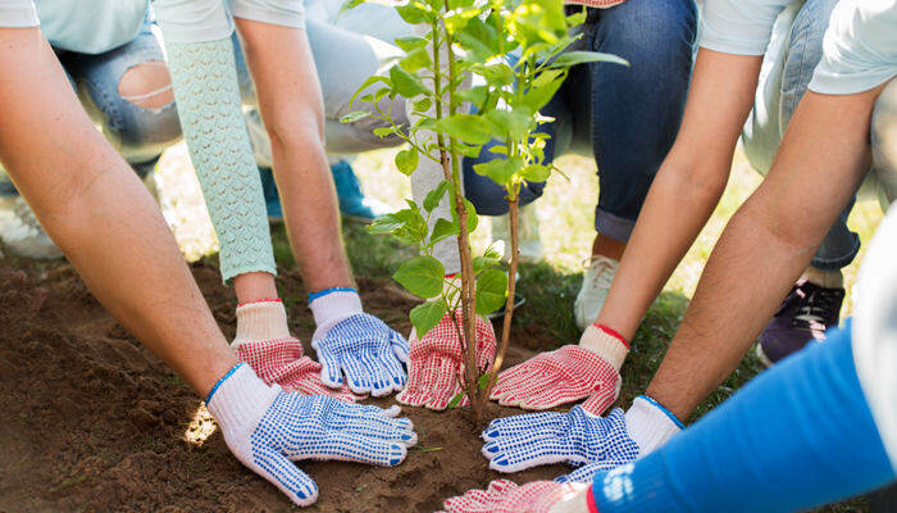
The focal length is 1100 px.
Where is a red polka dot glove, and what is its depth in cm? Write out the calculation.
Pixel: (568, 375)
Endpoints: (491, 398), (628, 352)
Apparent size = sqrt((628 - 491)^2 + (398 - 352)^2) = 145 px
Real size ≈ 17.4 cm
Distance from the camera = focal length * real size / apparent size = 1100 * 17.4 / 145 = 132.0 cm
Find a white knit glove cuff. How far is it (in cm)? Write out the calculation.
Pixel: (240, 404)
Endpoints: (231, 449), (247, 366)
Apparent size = sqrt((247 - 231)^2 + (449 - 366)^2) = 85 px
Real size ≈ 9.2 cm
Distance from the camera = focal length * real size / apparent size = 1100 * 9.2 / 85 = 119.1 cm
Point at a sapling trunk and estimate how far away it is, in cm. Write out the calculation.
Pixel: (463, 230)
Endpoints: (447, 7), (478, 422)
Apparent size = sqrt((478 - 447)^2 + (422 - 7)^2) = 416 px
Real size ≈ 45.6 cm
Distance from the camera = focal length * real size / apparent size = 1100 * 45.6 / 416 = 120.6 cm
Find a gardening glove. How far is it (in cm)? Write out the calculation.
Pixel: (301, 430)
Endpoints: (209, 409), (406, 450)
Apparent size = sqrt((406 - 209)^2 + (450 - 409)^2) = 201 px
Real size ≈ 21.8 cm
Distance from the camera = focal length * real size / apparent size = 1100 * 21.8 / 201 = 119.3 cm
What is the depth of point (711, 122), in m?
1.293
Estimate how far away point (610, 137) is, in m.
1.559
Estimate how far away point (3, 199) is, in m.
1.888
